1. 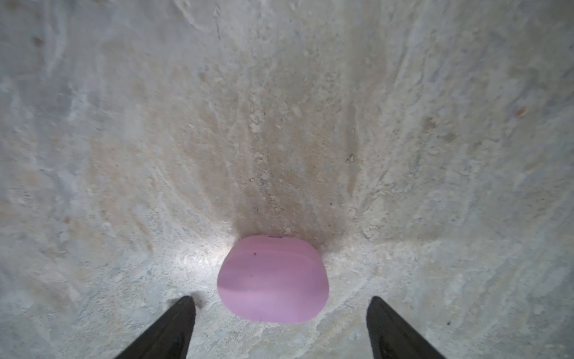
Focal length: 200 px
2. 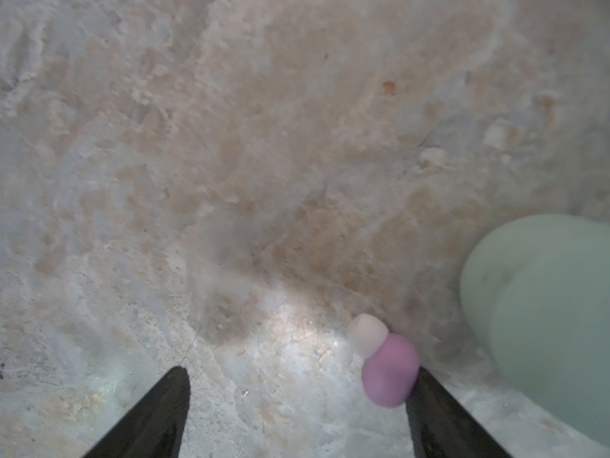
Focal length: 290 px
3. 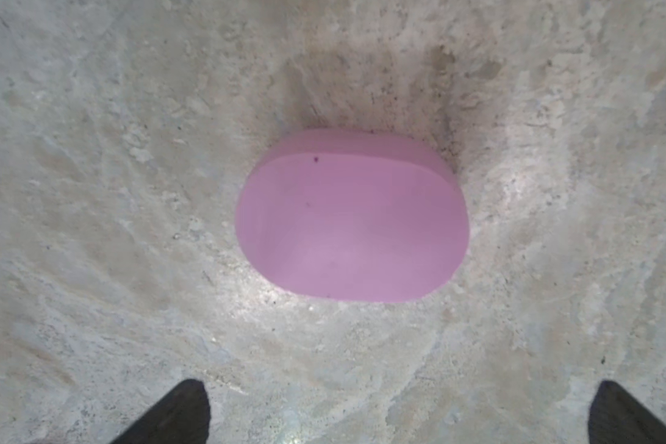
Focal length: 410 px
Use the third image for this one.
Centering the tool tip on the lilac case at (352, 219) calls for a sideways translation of one centimetre left.
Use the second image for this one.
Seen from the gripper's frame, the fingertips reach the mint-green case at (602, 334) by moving seven centimetres right, four centimetres up and two centimetres back.
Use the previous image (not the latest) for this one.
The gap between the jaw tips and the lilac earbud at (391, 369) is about three centimetres.
